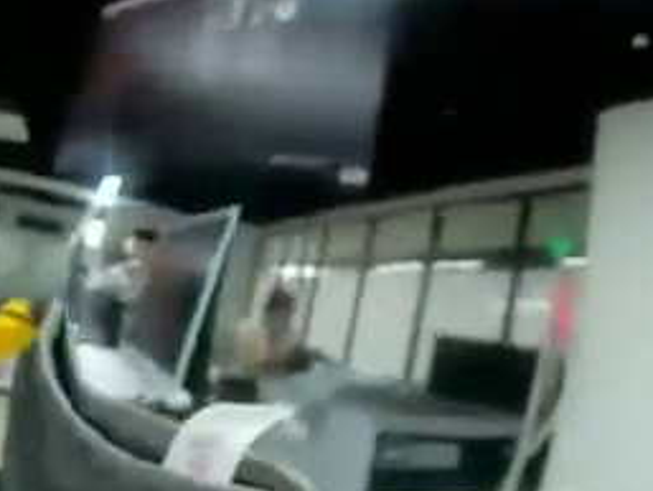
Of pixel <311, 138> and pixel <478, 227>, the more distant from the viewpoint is pixel <478, 227>.
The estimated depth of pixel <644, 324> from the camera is 235.9 cm.
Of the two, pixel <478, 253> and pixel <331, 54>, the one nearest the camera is pixel <331, 54>.
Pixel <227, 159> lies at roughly 71.9 cm from the camera.
